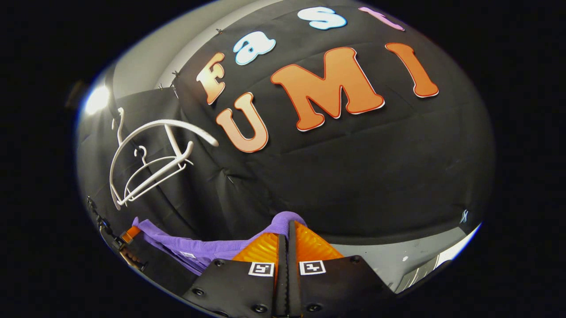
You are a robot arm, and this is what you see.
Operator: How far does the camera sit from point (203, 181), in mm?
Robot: It's 858 mm away.
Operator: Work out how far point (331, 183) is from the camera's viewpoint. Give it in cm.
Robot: I'd say 69 cm.
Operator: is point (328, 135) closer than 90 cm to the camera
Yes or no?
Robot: yes
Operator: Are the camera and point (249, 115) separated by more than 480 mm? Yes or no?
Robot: yes
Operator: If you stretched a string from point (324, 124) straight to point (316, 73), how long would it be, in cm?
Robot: About 24 cm.
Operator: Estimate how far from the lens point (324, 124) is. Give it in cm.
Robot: Maybe 54 cm.
